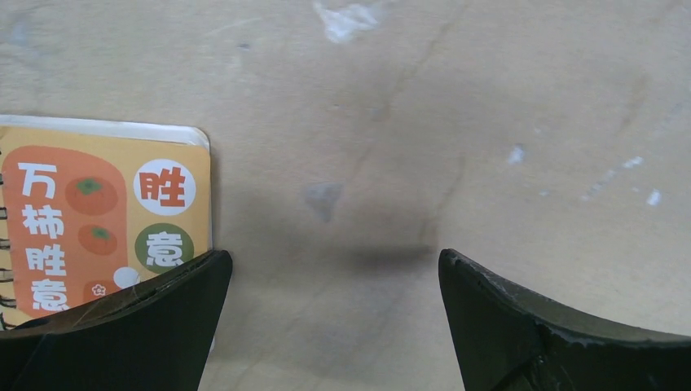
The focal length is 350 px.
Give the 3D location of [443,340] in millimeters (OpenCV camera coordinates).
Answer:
(46, 70, 171)

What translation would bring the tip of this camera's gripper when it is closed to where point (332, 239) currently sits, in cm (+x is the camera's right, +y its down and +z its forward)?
(0.0, -0.7, 0.5)

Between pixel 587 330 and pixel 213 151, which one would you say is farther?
pixel 213 151

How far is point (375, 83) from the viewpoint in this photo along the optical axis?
13.7cm

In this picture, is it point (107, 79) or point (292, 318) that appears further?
point (292, 318)

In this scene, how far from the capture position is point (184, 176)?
14.1 cm

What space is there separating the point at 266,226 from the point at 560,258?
136mm

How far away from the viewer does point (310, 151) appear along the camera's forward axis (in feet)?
0.466

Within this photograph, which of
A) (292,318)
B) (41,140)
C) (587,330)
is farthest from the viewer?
(292,318)

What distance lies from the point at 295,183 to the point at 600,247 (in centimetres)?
14.5

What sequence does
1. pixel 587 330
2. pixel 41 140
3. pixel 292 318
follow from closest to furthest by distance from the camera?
pixel 587 330 → pixel 41 140 → pixel 292 318

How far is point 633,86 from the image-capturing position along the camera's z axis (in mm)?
144

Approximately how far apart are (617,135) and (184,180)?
183 mm

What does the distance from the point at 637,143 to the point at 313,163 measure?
0.140 metres

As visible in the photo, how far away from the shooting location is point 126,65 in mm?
129

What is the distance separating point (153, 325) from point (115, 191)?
0.073 metres

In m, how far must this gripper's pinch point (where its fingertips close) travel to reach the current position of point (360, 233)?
0.016

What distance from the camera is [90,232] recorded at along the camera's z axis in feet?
0.452

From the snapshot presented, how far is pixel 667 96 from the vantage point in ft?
0.478

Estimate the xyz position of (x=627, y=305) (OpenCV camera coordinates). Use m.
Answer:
(0.138, 0.053, 0.173)

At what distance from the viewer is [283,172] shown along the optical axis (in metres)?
0.144

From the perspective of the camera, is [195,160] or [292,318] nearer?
[195,160]

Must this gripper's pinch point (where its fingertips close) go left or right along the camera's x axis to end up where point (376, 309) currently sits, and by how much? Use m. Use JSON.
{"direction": "right", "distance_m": 0.020}

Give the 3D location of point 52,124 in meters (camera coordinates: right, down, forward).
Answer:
(-0.112, -0.028, 0.130)

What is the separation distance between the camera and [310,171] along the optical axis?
0.144 m

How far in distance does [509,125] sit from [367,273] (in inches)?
3.46

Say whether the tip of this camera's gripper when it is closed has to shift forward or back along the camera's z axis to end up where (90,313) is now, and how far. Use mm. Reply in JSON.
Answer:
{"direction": "back", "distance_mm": 70}
